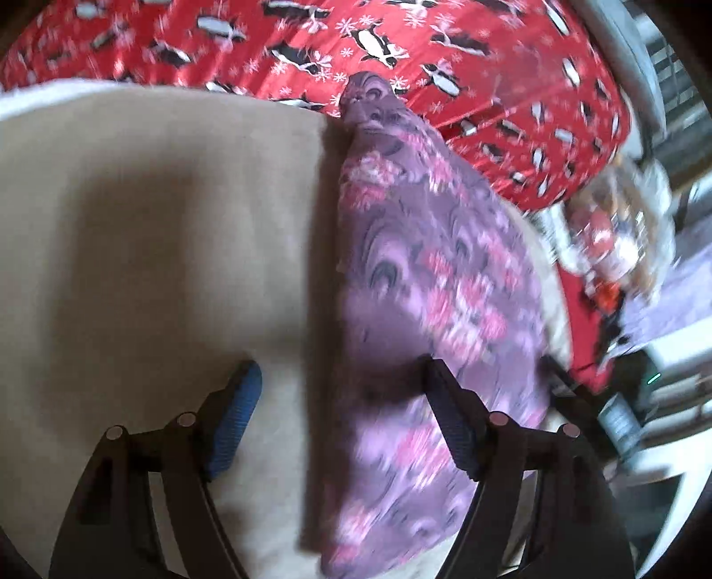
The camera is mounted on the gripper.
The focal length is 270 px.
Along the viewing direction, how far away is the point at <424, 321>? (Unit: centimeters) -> 11.9 centimeters.
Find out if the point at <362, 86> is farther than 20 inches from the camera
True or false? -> False.
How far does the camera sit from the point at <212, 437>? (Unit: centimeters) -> 6.2 centimeters.
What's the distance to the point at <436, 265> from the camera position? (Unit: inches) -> 5.3 inches.
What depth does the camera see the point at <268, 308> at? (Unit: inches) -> 4.3 inches.
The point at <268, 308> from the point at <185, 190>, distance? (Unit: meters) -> 0.068 meters.
